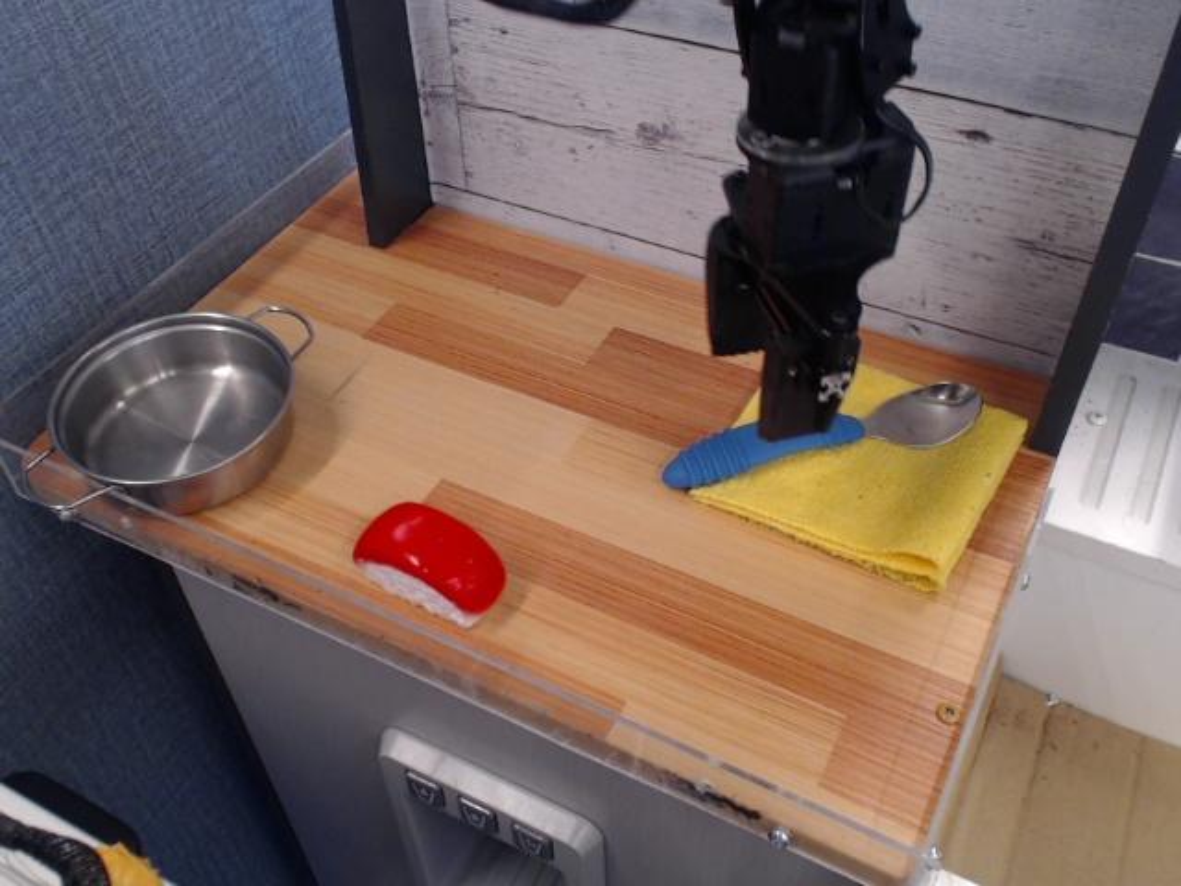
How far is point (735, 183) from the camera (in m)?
0.414
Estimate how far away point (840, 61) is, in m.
0.325
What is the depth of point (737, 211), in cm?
40.1
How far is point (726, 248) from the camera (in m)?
0.415
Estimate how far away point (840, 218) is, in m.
0.365
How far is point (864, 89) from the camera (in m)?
0.331
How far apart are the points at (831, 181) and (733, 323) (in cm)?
9.4
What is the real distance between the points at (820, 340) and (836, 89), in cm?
7.9
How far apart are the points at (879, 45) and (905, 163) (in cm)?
4.5
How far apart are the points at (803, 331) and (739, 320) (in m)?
0.070
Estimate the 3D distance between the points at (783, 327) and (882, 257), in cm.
4.1
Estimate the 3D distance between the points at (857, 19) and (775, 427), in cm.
13.6
